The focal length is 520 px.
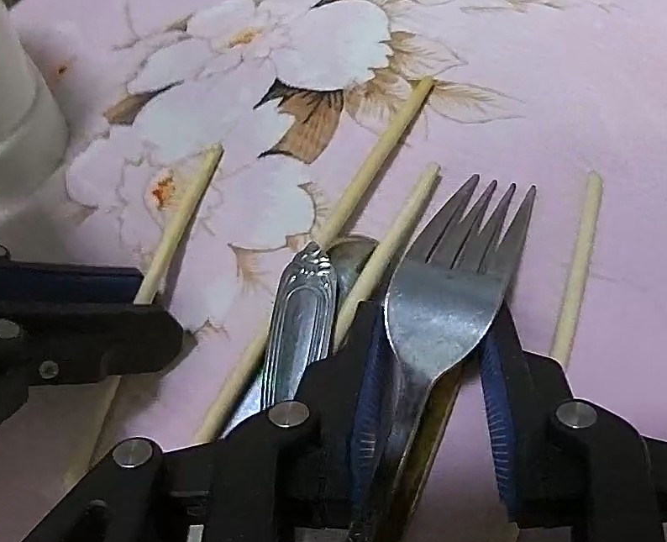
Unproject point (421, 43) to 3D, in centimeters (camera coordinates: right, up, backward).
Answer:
(3.0, 8.2, -17.2)

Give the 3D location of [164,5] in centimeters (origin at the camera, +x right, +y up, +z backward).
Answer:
(-8.7, 12.1, -21.6)

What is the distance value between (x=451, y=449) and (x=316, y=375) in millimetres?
37

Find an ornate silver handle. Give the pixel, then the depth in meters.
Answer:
(302,313), 0.128 meters

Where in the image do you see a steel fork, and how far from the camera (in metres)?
(458, 287), 0.115 metres

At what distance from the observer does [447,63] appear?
166mm

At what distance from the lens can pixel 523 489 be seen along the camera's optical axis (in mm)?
69

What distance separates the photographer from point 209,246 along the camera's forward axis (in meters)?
0.147

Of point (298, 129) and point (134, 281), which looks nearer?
point (134, 281)

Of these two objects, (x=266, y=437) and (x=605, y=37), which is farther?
(x=605, y=37)

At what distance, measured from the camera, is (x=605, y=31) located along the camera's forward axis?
0.163 meters

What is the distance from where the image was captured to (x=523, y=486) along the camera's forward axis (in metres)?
0.069

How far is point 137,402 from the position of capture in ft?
0.423

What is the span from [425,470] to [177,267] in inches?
3.40

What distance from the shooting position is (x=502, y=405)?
0.284 feet

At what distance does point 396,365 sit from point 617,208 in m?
0.077

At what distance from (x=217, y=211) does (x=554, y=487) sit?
0.387 feet

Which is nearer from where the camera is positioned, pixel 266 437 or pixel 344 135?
pixel 266 437

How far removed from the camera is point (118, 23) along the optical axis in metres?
0.216
